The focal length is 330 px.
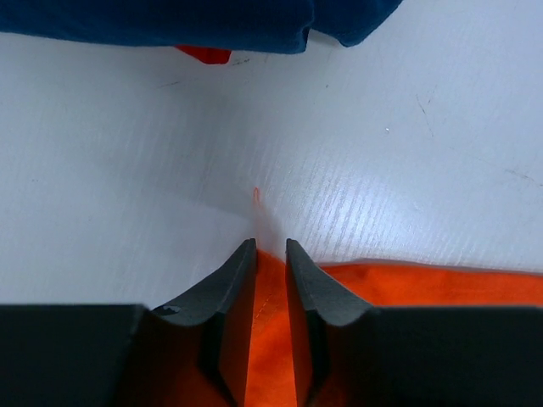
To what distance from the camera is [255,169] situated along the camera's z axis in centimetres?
15.9

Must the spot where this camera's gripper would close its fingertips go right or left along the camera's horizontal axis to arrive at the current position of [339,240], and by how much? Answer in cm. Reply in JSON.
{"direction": "right", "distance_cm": 3.5}

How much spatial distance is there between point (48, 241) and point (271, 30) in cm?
14.5

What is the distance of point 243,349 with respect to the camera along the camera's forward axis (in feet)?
0.354

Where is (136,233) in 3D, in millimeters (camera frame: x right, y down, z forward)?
(-67, 12, 163)

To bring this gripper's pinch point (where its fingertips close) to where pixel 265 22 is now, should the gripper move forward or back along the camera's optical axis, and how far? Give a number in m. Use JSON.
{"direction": "back", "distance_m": 0.058}

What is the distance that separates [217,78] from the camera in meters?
0.149

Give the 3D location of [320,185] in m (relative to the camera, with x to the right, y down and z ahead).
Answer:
(0.023, -0.011, 0.162)

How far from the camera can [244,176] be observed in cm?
15.9

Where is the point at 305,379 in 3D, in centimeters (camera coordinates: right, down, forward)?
(0.8, 4.2, 8.1)

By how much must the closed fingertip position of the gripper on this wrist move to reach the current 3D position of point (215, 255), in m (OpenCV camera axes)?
(-0.027, 0.006, 0.018)

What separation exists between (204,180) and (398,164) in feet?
0.308

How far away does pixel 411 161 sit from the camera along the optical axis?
0.162 m

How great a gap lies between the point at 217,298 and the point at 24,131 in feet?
0.436

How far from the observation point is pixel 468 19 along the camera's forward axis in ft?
0.492

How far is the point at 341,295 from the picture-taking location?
0.279 feet

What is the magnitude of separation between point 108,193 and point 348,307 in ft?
0.425

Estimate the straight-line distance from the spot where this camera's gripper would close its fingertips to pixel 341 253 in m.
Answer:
0.042

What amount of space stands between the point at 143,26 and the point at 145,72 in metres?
0.057

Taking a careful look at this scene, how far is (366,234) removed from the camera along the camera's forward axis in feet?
0.553

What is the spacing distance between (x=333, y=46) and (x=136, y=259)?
5.44 inches

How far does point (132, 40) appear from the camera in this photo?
0.100 m
